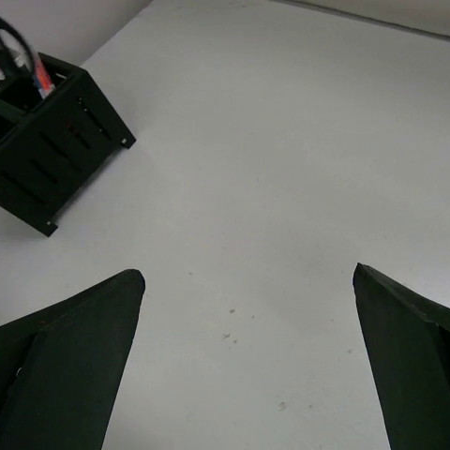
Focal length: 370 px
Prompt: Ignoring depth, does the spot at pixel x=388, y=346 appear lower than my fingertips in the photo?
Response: Yes.

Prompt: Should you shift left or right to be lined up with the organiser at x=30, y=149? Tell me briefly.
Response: Measured against the claw, the organiser lies left.

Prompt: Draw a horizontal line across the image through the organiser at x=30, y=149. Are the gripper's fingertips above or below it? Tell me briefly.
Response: In the image, the gripper's fingertips are below the organiser at x=30, y=149.

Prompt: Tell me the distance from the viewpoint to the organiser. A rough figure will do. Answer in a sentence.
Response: Along the camera's viewing axis, the organiser is 0.43 meters out.

